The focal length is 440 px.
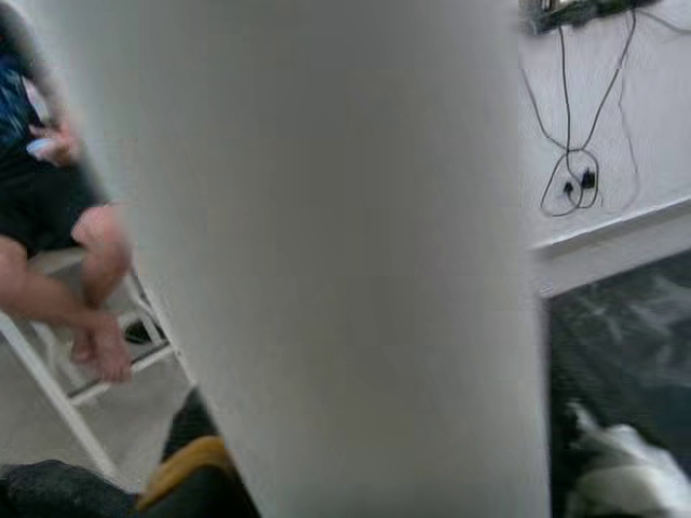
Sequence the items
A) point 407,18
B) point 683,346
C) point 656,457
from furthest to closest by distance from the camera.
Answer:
point 683,346, point 656,457, point 407,18

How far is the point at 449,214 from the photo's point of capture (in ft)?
0.147

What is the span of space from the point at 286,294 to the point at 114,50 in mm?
31

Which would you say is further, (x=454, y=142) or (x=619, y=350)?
(x=619, y=350)

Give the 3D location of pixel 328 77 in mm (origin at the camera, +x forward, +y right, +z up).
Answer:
(40, -2, 17)

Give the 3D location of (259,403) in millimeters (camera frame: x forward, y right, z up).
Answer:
(58, -12, -20)

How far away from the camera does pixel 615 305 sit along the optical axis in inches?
14.09

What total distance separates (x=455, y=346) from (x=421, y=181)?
0.020 metres

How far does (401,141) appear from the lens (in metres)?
0.043

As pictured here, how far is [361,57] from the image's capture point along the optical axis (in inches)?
1.56

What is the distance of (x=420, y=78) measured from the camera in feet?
0.131

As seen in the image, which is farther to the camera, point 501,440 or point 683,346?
point 683,346

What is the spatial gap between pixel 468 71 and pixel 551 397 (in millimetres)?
53

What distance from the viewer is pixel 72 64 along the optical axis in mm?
46

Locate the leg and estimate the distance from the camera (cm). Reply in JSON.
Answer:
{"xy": [324, 249], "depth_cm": 4.7}

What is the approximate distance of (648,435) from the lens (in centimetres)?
7.7

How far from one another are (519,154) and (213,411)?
55 mm

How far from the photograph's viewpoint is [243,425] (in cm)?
6.2
